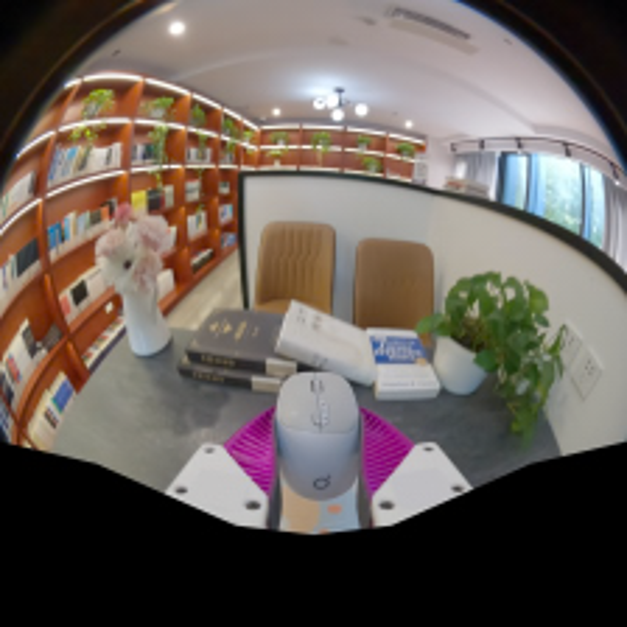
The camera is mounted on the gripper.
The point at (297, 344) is 101mm above the table.
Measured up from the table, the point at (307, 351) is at 88mm.
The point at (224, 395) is 0mm above the table.
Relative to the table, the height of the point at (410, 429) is 0mm.
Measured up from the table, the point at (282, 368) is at 51mm.
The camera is 379mm above the table.
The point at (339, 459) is 250mm above the table.
